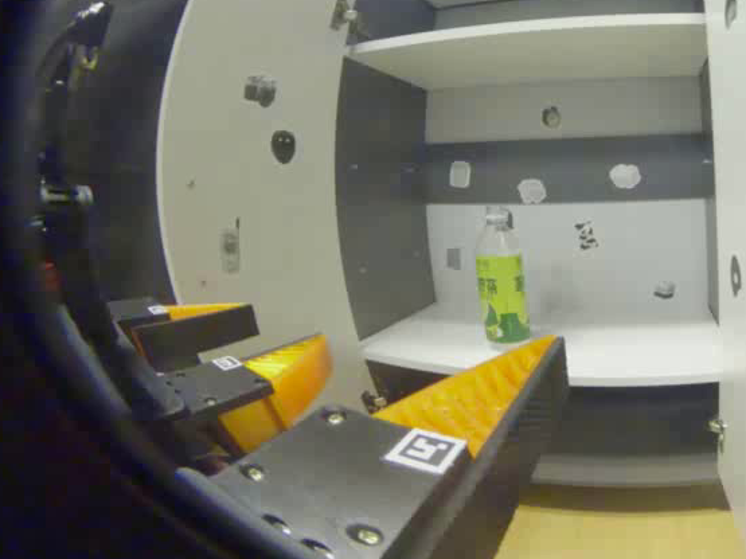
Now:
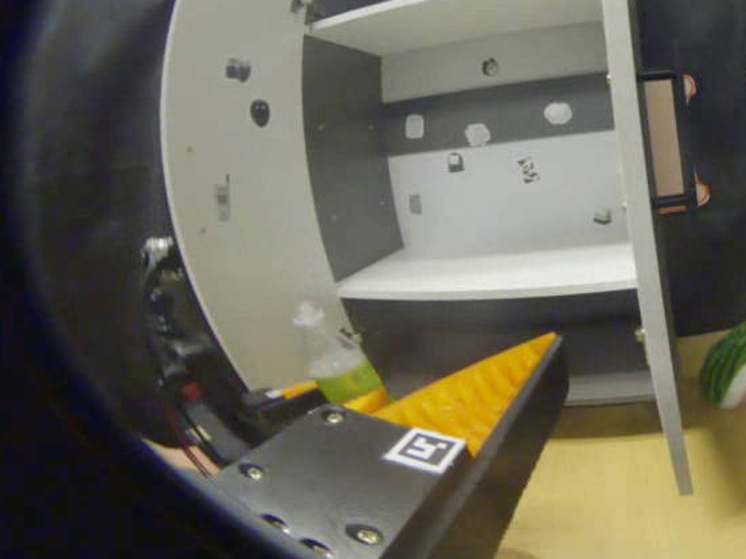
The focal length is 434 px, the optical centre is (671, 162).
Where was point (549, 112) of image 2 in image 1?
[615, 173]
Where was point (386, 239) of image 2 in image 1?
[418, 294]
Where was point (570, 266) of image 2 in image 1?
[636, 351]
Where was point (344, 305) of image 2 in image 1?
[369, 368]
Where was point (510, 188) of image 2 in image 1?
[563, 253]
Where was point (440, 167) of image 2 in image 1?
[486, 222]
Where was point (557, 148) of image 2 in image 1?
[621, 214]
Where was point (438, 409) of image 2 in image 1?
on the gripper
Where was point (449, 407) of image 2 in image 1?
on the gripper
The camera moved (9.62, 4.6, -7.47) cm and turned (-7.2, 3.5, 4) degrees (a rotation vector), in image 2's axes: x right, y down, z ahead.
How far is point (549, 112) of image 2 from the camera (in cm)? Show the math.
In image 1: (615, 173)
Lens distortion: too large to triangulate
Estimated depth ≈ 82.9 cm
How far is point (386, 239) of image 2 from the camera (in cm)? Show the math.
In image 1: (418, 294)
Lens distortion: too large to triangulate
Estimated depth ≈ 73.5 cm
